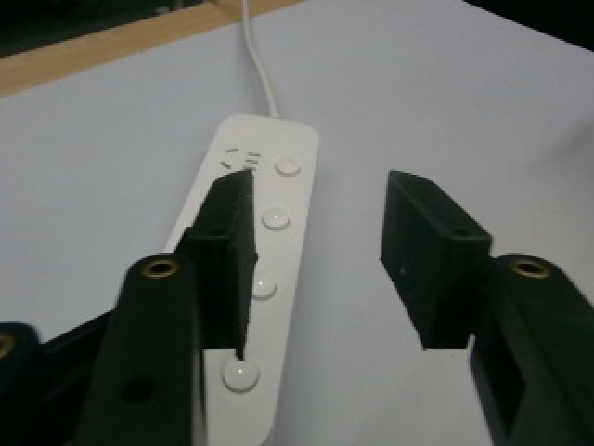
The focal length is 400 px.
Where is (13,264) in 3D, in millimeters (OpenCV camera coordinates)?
(-157, 23, 219)

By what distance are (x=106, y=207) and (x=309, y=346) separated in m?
0.152

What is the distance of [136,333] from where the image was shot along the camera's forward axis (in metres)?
0.060

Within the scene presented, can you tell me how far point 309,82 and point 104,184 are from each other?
20.4cm

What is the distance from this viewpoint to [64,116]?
1.025 ft

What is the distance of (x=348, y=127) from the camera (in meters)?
0.330

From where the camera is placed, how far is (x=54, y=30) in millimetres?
1772

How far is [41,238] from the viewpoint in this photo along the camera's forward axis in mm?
231

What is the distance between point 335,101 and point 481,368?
310 millimetres

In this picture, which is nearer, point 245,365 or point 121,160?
point 245,365

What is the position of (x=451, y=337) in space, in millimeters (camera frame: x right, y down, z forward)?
(32, 24, 84)

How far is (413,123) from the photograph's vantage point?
1.120ft

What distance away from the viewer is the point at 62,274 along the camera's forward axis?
217mm

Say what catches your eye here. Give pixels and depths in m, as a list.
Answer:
- power strip [279, 168]: 0.244 m

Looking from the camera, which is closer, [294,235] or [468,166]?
[294,235]

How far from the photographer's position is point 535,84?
0.404 m

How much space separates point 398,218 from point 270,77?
0.309 m

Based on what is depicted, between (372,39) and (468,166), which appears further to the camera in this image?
(372,39)
